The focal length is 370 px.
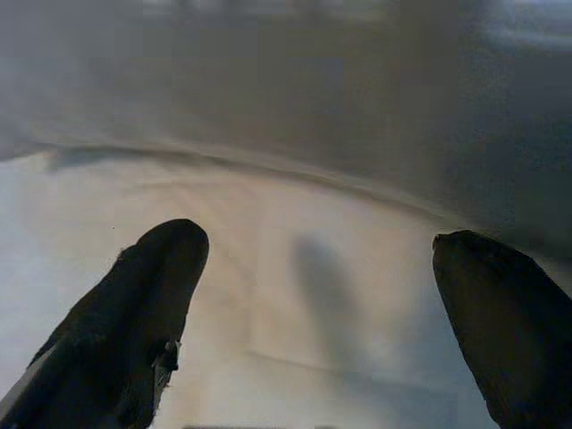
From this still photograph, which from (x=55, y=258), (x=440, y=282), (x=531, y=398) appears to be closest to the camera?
(x=531, y=398)

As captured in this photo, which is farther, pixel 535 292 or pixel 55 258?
pixel 55 258

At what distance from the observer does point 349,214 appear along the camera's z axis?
0.548 ft

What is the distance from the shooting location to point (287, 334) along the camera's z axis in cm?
17.1

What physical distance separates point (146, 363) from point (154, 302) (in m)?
0.011

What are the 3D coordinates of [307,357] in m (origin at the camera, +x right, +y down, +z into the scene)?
(0.008, 0.064, 0.165)

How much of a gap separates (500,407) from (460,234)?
0.040 meters

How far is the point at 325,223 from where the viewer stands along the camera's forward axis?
0.172m

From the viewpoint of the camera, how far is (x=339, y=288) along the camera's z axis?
0.166 metres

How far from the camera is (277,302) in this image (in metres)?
0.177

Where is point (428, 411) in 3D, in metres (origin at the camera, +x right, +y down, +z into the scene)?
(0.053, 0.076, 0.141)

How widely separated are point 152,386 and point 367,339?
10.7 cm

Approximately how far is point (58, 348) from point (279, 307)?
126mm

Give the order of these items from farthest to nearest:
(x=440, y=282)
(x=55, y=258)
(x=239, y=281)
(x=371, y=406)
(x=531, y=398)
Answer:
(x=55, y=258)
(x=239, y=281)
(x=371, y=406)
(x=440, y=282)
(x=531, y=398)

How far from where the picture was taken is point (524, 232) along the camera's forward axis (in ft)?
0.298

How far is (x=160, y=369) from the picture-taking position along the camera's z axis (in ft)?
0.235

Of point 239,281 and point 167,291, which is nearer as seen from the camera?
point 167,291

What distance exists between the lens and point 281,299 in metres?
0.176

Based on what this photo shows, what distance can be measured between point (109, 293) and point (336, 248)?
11.6 centimetres

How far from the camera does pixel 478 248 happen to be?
8.4 cm

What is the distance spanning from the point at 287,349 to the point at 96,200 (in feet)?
0.537

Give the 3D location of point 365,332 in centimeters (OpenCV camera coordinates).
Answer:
(3.2, 5.0, 15.7)

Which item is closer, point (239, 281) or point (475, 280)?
point (475, 280)
